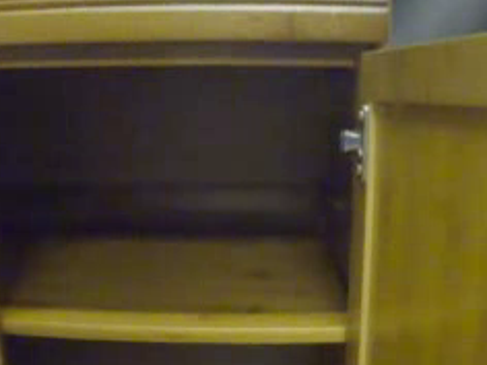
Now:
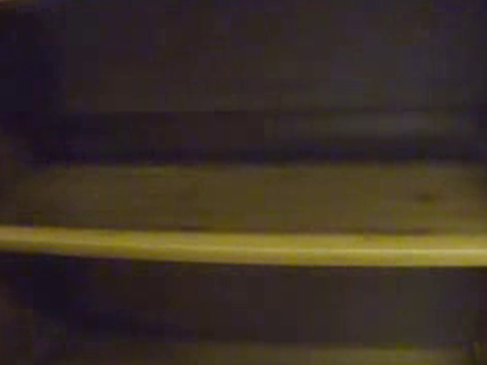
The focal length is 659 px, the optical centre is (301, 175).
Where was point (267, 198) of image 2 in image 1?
[106, 273]
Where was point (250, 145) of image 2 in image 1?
[92, 214]
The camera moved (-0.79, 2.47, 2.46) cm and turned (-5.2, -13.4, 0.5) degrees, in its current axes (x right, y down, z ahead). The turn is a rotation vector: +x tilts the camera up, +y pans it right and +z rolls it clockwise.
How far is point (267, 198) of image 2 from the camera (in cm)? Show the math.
Match in image 1: (106, 273)
Lens distortion: too large to triangulate
Depth ≈ 61.1 cm
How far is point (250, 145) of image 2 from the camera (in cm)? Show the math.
Match in image 1: (92, 214)
Lens distortion: too large to triangulate
Depth ≈ 83.0 cm
